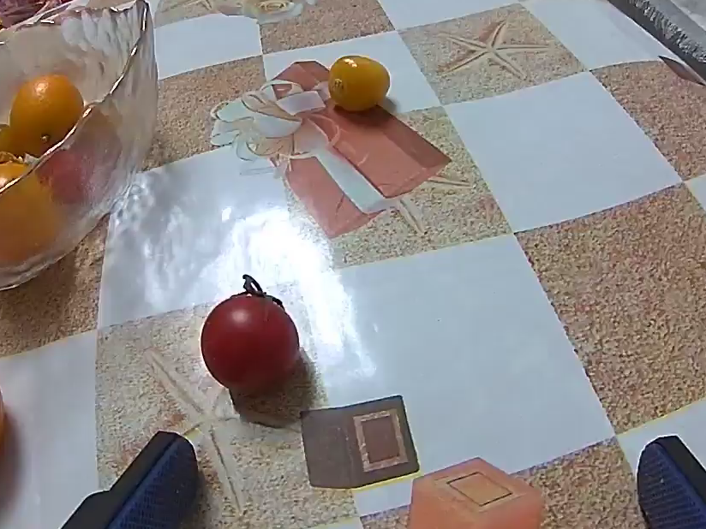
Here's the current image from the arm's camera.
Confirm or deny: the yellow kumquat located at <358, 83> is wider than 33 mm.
No.
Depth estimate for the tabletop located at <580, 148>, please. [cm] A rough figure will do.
Looks like 17 cm.
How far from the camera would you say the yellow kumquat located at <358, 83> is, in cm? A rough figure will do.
Close to 18 cm.
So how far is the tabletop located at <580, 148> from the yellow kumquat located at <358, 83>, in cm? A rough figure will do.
I get 8 cm.
